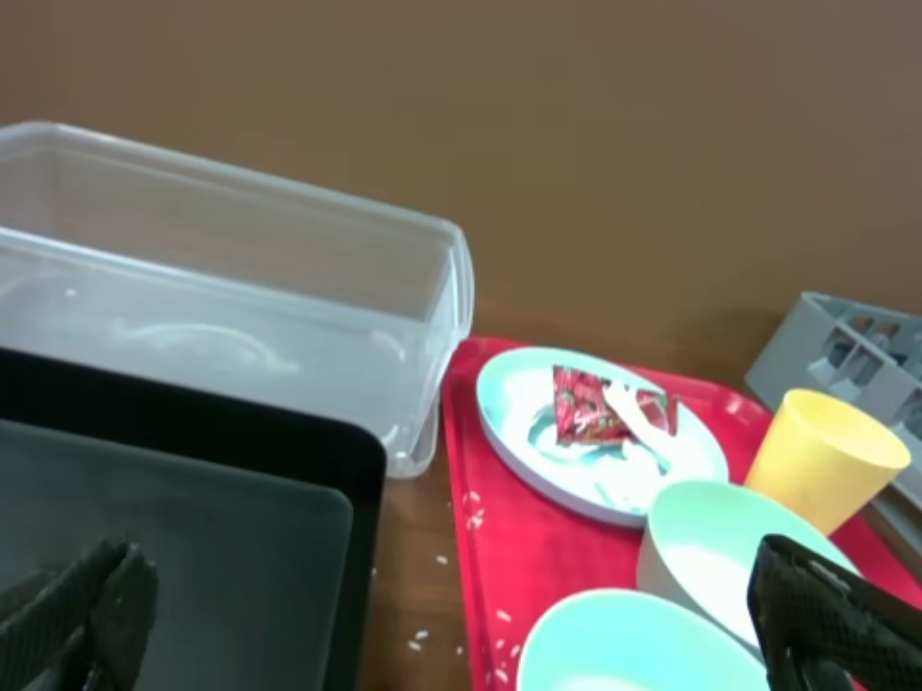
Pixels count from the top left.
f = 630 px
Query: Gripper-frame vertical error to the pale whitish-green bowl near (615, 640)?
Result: 6.3 in down
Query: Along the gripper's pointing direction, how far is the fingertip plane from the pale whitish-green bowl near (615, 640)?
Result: 4.5 in
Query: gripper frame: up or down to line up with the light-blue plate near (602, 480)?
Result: down
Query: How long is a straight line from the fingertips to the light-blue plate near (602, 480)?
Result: 12.7 in
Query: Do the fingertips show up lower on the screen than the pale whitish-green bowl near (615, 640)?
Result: no
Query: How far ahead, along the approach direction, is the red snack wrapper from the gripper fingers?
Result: 11.0 in
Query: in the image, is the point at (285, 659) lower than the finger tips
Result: yes
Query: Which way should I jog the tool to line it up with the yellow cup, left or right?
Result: right
